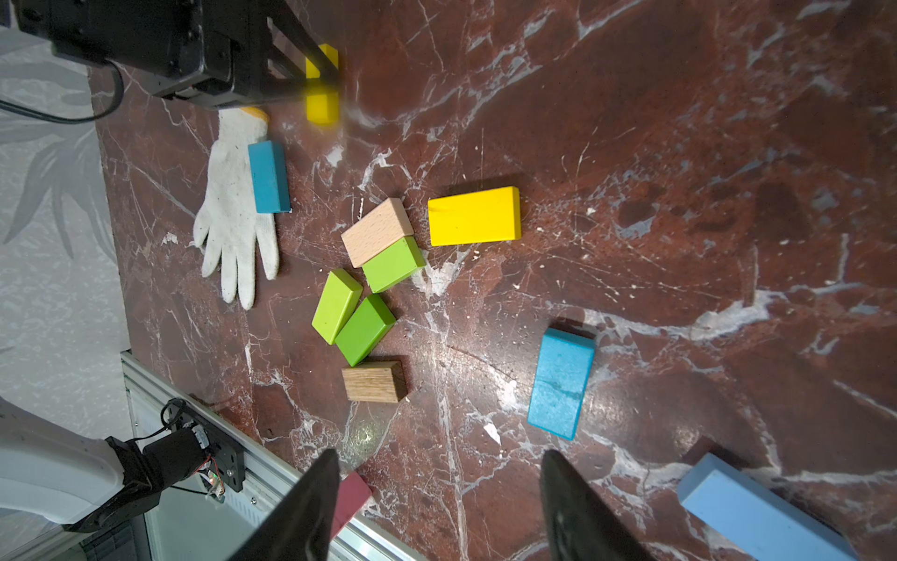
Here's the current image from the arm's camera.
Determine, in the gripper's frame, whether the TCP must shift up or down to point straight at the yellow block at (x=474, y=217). To aim directly at the yellow block at (x=474, y=217), the end effector must shift, in its own frame, up.
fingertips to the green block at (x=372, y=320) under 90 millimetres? No
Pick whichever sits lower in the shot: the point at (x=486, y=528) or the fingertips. The point at (x=486, y=528) is lower in the shot.
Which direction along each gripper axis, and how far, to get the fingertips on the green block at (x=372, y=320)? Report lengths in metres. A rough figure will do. The hand-frame displacement from the fingertips to the green block at (x=372, y=320) is 0.06 metres left, 0.06 metres down and 0.16 metres forward.
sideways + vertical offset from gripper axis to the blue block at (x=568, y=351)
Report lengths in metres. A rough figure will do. The sideways and vertical offset from the gripper's axis to the blue block at (x=568, y=351) is 0.08 metres right and 0.03 metres down.
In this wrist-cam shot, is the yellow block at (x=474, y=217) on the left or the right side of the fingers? Compared with the jaws, the yellow block at (x=474, y=217) is off to the right.
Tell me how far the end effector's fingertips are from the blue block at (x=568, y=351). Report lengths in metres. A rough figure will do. The distance separating the blue block at (x=568, y=351) from the fingertips is 0.12 metres.
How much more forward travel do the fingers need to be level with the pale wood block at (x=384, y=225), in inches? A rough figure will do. Along where the gripper points, the separation between its tips and the pale wood block at (x=384, y=225) is 7 inches.
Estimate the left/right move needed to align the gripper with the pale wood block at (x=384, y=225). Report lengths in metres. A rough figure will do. In the left-right direction, the pale wood block at (x=384, y=225) is displaced from the claw by 0.04 metres left.
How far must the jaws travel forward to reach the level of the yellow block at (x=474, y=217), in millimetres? Projected onto the approach axis, the distance from the fingertips to the yellow block at (x=474, y=217) comes to 137 millimetres.
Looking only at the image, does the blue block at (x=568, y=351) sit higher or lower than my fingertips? The blue block at (x=568, y=351) is higher in the image.
